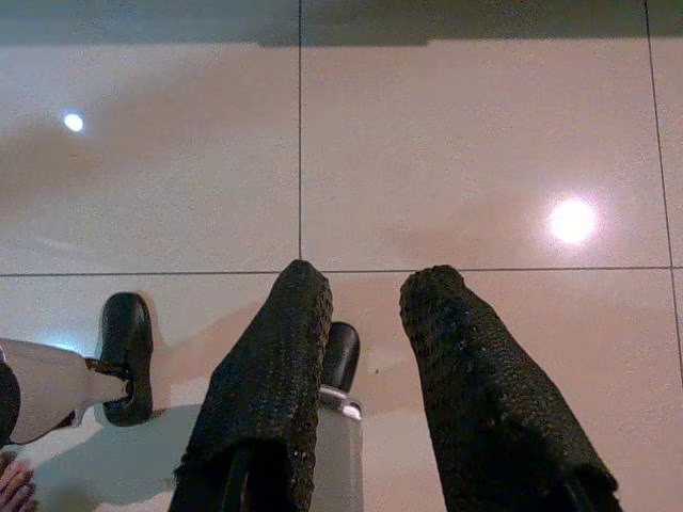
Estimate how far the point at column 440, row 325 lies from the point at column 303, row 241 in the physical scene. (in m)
That's roughly 0.602 m.
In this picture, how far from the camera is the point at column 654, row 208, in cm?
About 67.2 cm.
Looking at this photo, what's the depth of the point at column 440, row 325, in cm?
7.9 cm from the camera.
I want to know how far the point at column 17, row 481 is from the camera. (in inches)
It's about 24.9 in away.
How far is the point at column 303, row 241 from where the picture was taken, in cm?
Close to 67.6 cm.
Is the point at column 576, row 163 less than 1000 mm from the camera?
Yes.
